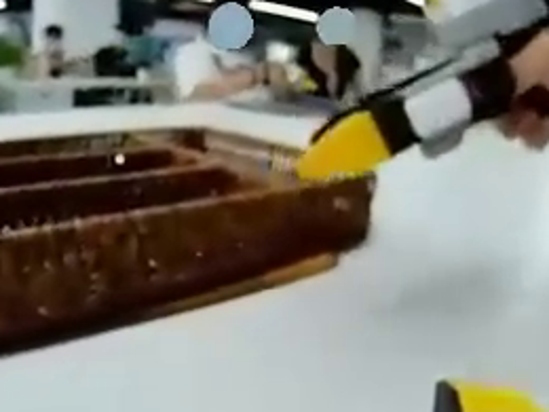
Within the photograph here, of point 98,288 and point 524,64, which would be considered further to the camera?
point 524,64

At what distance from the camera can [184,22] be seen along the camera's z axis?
4040 mm

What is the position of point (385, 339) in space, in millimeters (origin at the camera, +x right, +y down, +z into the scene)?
(59, 66, 218)

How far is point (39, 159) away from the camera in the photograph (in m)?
0.312

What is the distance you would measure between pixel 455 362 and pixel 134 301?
0.162 meters

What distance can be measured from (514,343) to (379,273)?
0.343 feet

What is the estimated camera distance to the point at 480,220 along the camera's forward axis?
0.432m

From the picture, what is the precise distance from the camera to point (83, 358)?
17.0cm

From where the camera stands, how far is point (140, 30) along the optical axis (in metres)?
3.783

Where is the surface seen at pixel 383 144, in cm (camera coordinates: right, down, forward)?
(6.3, -3.4, 25.1)

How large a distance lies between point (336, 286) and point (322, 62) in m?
2.062

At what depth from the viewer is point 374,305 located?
0.249 meters

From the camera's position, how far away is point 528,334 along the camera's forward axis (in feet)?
0.744

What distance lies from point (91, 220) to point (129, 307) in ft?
0.163

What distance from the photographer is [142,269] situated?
0.206 metres

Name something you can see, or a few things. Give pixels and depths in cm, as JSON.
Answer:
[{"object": "tray", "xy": [85, 252], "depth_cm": 18.3}, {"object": "white table", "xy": [191, 358], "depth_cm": 18.5}]

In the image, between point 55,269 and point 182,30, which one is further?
point 182,30
